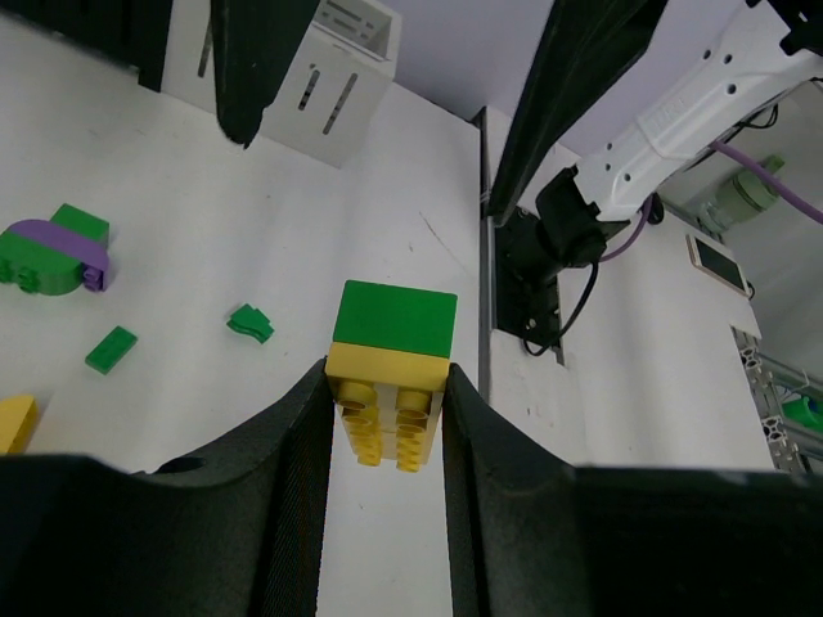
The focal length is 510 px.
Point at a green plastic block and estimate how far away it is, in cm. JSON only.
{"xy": [378, 315], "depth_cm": 13.6}
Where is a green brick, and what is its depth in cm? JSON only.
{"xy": [70, 217], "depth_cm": 35.1}
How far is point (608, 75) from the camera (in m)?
0.14
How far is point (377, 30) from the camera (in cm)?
50.7
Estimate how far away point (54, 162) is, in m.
0.40
